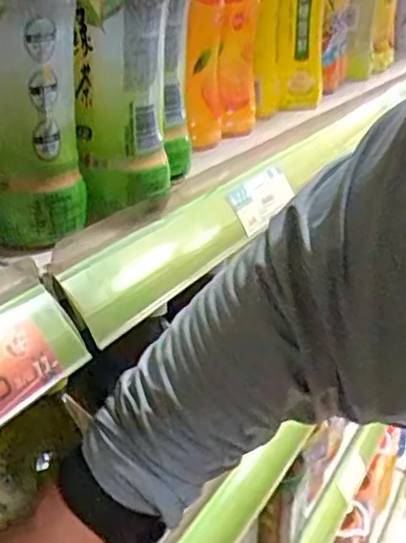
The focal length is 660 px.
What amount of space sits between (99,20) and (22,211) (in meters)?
0.121

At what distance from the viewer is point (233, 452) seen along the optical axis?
1.238 feet

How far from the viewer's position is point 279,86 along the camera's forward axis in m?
0.758

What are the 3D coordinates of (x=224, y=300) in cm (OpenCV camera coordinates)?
(1.2, 1.6, 36.4)

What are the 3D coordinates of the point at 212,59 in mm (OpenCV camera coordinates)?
(8, -192, 592)

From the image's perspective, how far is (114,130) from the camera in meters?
0.407

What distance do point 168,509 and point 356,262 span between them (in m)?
0.173

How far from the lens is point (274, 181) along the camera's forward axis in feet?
1.887

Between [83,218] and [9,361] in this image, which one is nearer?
[9,361]

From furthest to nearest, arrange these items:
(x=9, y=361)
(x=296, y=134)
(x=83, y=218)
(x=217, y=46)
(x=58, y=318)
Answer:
(x=296, y=134), (x=217, y=46), (x=83, y=218), (x=58, y=318), (x=9, y=361)

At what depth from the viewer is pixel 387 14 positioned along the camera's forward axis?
3.522 feet

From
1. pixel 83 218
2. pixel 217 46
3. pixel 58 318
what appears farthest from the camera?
pixel 217 46

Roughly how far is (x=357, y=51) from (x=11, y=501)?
0.804 metres

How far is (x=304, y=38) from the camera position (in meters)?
0.775

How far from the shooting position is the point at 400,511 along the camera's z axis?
1.595 m

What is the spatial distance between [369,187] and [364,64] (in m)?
0.765

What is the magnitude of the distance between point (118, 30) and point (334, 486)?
0.885 metres

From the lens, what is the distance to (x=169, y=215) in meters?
0.448

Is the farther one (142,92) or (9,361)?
(142,92)

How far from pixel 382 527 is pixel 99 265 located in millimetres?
1385

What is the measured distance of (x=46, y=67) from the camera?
348 mm

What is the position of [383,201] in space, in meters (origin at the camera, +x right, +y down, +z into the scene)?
(0.082, -0.032, 0.306)

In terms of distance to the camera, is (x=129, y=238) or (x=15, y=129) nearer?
(x=15, y=129)
